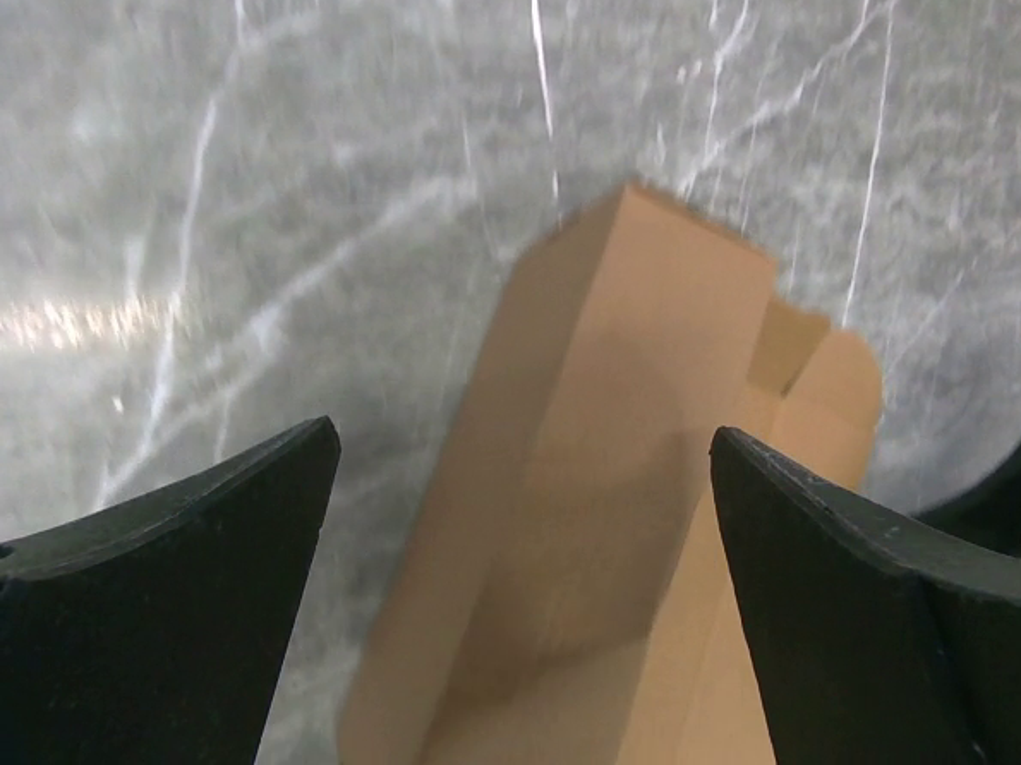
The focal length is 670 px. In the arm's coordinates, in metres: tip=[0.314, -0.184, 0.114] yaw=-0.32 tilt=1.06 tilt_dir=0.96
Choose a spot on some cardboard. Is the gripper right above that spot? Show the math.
Cardboard: at (558, 626)
Where the gripper would land: (403, 431)
Offset right in the picture ≈ 0.012 m
Offset up in the picture ≈ -0.042 m
Picture right, in the arm's axes = (cos(yaw), sin(yaw)) = (cos(-0.32), sin(-0.32)) = (0.949, -0.315)
Picture up, in the arm's axes = (-sin(yaw), cos(yaw)) = (0.315, 0.949)
Move = offset right * picture right + offset up * picture up = 0.012 * (0.949, -0.315) + (-0.042) * (0.315, 0.949) = (-0.002, -0.044) m
New position = tip + move = (0.314, -0.184) + (-0.002, -0.044) = (0.312, -0.228) m
Distance to move = sqrt((-0.002)^2 + (-0.044)^2) = 0.044 m
Lined up (within 0.02 m)? 0.044 >= 0.02, so no
